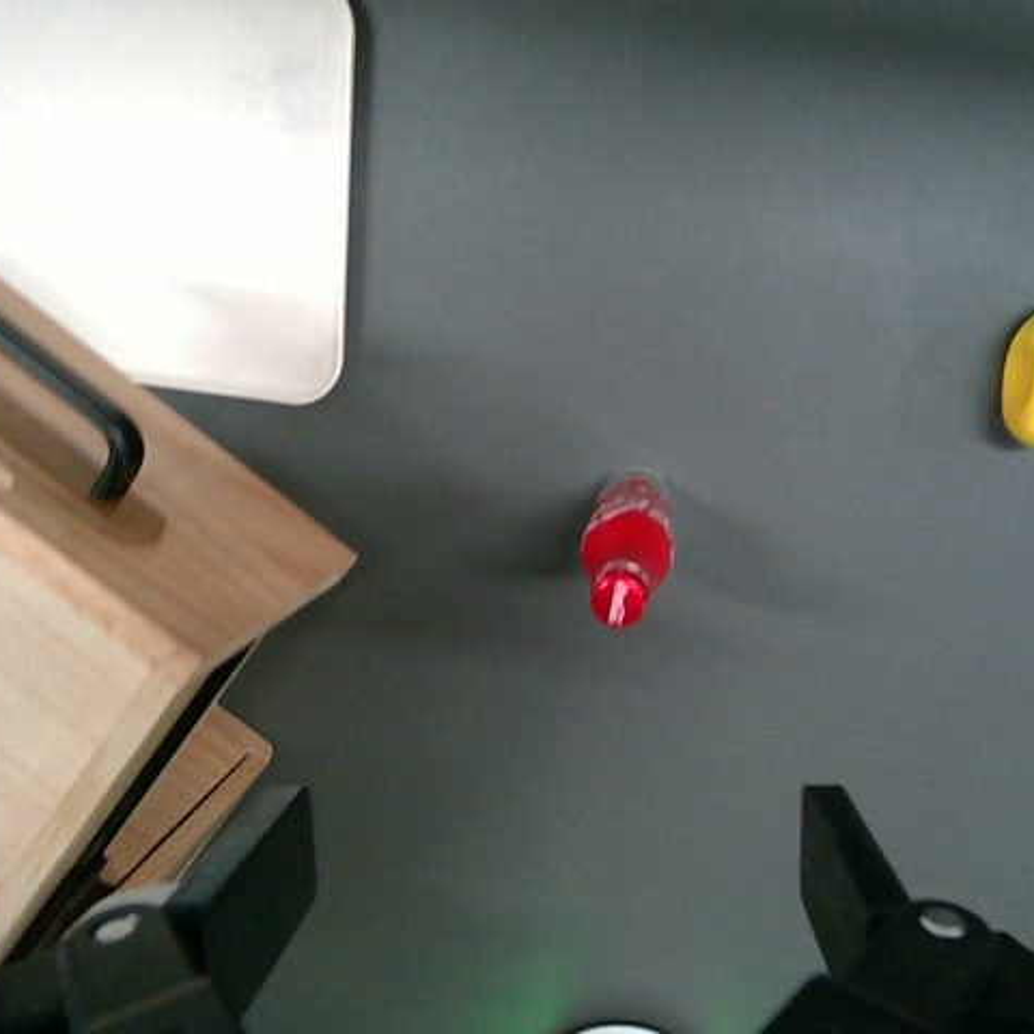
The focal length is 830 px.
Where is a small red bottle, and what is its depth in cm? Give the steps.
Pixel: (630, 543)
Edges: (582, 549), (673, 549)
Size in the image = 673 − 582 = 91 px
Actual size ≈ 5.2 cm
Depth = focal length × actual size / size in the image = 830 × 5.2 / 91 = 47.4 cm
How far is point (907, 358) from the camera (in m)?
0.544
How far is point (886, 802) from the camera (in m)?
0.631
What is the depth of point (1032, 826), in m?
0.627
